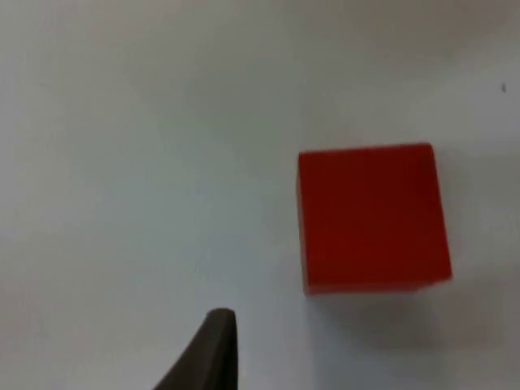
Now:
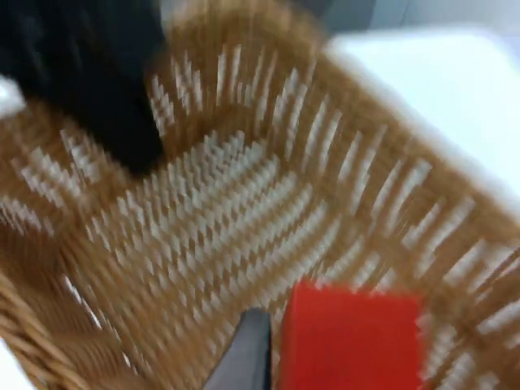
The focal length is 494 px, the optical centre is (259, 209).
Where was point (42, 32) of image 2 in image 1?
out of view
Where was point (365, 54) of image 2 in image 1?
out of view
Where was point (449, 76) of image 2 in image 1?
out of view
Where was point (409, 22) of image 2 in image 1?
out of view
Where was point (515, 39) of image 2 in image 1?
out of view
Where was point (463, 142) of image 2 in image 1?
out of view
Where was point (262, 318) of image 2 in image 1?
on the gripper
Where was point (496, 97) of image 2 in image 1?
out of view
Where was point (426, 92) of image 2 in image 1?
out of view
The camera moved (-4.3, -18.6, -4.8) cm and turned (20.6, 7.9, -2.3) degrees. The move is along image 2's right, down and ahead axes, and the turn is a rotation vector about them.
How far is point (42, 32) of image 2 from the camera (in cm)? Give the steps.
Same point in image 1: out of view, so can't triangulate
Estimated depth ≈ 18.5 cm
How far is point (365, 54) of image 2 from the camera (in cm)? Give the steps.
Same point in image 1: out of view, so can't triangulate
Estimated depth ≈ 56.3 cm
